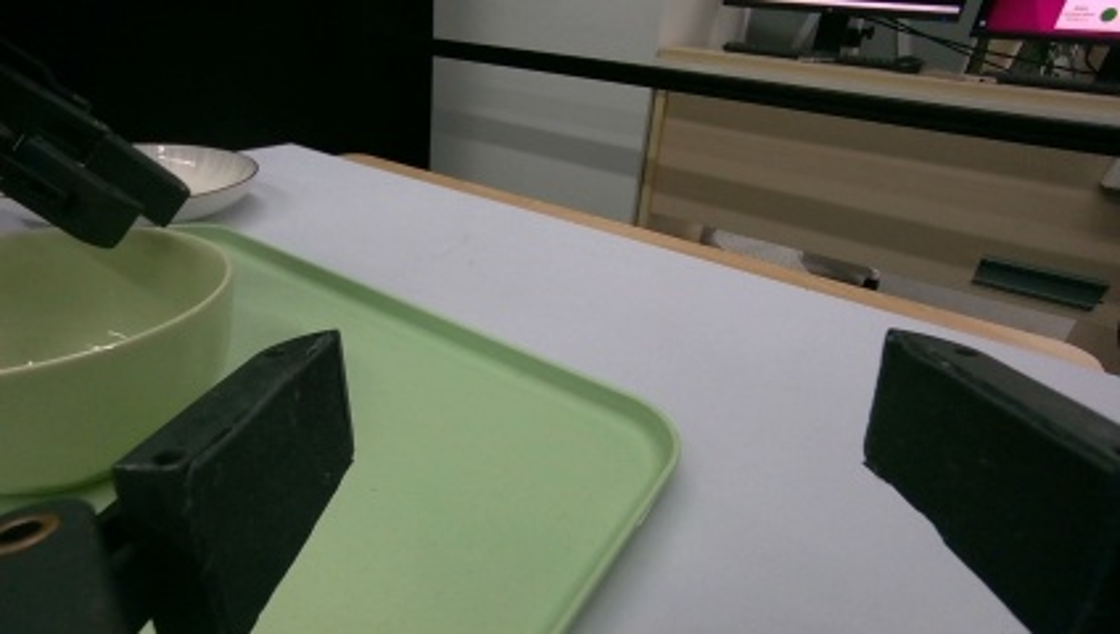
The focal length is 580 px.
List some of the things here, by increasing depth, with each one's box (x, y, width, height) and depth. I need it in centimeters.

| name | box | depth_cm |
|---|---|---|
| light green bowl | [0, 230, 232, 264] | 16.5 |
| green tray | [182, 225, 497, 409] | 21.8 |

